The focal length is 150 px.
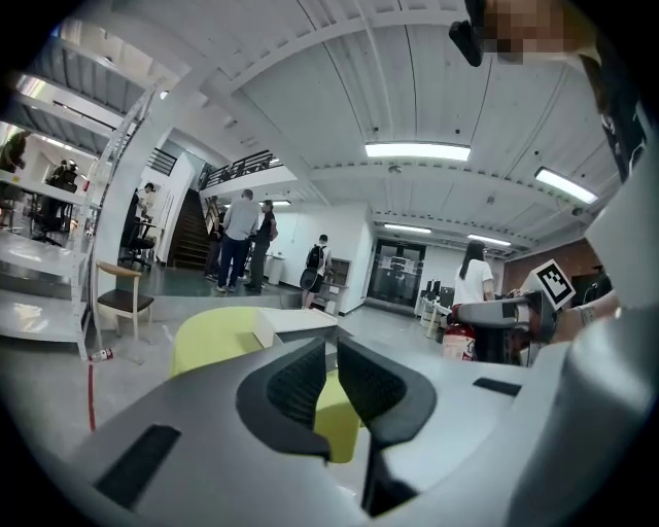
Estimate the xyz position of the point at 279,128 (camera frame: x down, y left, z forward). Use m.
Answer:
(-2.055, 0.762, 1.868)

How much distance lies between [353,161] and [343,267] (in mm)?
2230

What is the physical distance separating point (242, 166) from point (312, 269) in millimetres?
4506

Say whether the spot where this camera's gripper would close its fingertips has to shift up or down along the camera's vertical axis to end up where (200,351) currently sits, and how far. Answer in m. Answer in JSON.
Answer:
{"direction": "down", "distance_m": 0.153}

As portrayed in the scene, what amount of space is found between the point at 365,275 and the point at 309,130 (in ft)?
13.402

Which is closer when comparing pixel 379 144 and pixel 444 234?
pixel 379 144

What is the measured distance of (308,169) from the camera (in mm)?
2795

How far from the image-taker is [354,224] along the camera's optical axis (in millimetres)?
3702

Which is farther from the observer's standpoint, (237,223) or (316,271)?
(316,271)

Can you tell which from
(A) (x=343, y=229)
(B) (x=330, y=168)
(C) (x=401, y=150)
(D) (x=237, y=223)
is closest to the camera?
(C) (x=401, y=150)

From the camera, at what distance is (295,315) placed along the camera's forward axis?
497 millimetres

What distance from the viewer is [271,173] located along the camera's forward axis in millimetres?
3289

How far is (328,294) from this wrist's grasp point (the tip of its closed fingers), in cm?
331.4

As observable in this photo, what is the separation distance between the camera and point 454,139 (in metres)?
1.329

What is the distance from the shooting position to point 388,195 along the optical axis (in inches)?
126.28

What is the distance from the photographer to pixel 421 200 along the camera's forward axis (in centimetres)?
298.8

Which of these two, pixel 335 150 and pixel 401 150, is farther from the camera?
pixel 335 150

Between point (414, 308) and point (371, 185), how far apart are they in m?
4.416

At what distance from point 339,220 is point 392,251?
2.825 m

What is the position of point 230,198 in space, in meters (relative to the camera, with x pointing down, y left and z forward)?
(-2.182, 3.339, 4.487)

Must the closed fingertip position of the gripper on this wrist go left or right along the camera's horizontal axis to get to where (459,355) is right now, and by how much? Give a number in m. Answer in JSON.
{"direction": "right", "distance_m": 0.149}

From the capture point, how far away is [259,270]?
2798 millimetres

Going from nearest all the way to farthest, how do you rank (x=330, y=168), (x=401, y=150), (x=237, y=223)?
(x=401, y=150), (x=237, y=223), (x=330, y=168)

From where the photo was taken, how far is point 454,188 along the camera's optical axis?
2.237m

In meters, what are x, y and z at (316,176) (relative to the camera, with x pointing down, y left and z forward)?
(-1.698, 0.256, 2.814)

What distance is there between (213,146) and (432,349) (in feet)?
32.603

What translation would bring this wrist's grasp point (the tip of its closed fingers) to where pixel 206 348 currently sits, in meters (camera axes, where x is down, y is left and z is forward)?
(0.155, 0.308, 0.182)
